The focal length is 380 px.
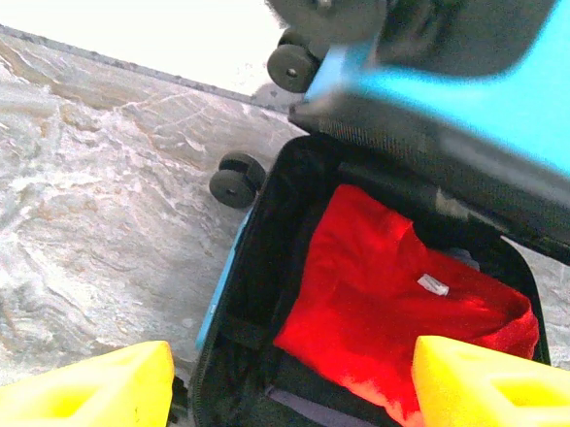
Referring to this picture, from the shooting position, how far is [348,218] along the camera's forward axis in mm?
374

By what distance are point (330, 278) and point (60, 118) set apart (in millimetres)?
372

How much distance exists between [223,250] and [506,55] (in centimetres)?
36.1

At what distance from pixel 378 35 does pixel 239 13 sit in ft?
1.234

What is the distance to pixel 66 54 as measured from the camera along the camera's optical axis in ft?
1.655

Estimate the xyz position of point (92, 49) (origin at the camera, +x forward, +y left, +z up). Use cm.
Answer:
(52.2, 26.5, 22.6)

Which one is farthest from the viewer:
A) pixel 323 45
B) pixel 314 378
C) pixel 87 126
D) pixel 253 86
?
pixel 253 86

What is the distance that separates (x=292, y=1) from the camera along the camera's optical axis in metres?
0.172

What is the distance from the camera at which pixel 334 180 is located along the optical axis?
43.0 centimetres

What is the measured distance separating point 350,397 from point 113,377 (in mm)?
307

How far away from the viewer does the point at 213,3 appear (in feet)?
1.552

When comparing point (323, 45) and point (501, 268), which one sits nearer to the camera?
point (323, 45)

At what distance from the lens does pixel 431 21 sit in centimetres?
15.1

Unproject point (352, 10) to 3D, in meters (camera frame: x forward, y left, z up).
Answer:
(0.163, -0.029, 0.087)

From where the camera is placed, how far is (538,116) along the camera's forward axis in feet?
0.473

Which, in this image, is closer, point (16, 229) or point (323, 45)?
point (323, 45)

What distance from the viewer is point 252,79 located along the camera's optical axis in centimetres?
57.0

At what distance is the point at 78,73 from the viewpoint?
49.7cm

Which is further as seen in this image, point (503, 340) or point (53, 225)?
point (53, 225)

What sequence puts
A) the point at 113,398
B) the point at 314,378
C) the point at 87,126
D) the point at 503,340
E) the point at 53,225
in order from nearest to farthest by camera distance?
the point at 113,398 → the point at 314,378 → the point at 503,340 → the point at 53,225 → the point at 87,126

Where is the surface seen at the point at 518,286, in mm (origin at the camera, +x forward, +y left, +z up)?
(468, -289, -91)

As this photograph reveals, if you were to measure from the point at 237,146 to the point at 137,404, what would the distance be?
0.482 meters
